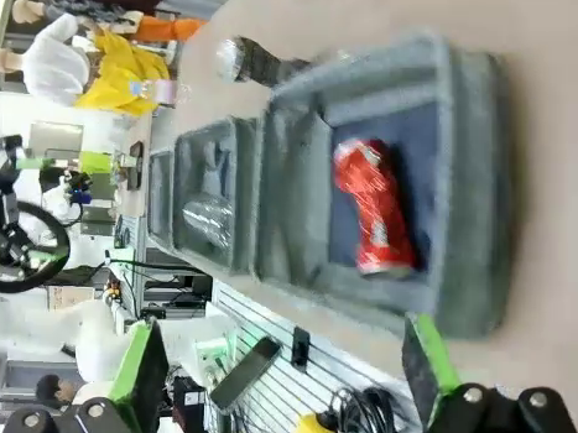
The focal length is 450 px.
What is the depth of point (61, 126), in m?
4.889
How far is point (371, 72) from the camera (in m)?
0.371
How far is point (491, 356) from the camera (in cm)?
31.1
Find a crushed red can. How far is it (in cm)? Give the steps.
Pixel: (363, 168)
Edges: (355, 139), (389, 272)
Size in the image = √((389 − 355)² + (272 − 139)²) = 137 px
Actual size ≈ 12.7 cm
Depth = focal length × actual size / size in the image = 450 × 12.7 / 137 = 41.7 cm
